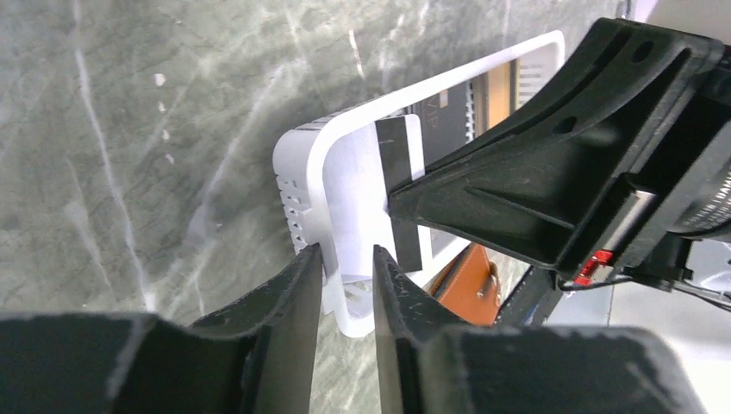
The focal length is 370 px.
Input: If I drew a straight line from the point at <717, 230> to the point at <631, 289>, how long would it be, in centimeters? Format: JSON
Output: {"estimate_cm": 111.6}
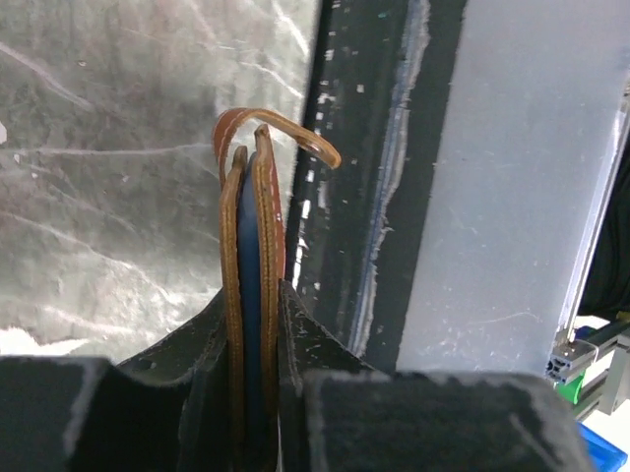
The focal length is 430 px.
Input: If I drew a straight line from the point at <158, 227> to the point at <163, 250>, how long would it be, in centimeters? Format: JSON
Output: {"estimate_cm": 1.1}
